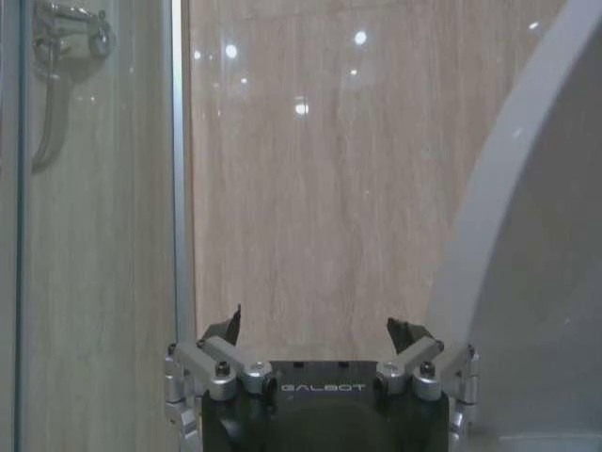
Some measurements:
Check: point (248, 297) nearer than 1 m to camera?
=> Yes
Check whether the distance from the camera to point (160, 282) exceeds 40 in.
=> No
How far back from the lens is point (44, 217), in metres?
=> 0.679 m
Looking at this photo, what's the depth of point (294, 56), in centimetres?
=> 72.8 cm
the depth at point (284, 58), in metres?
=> 0.728 m
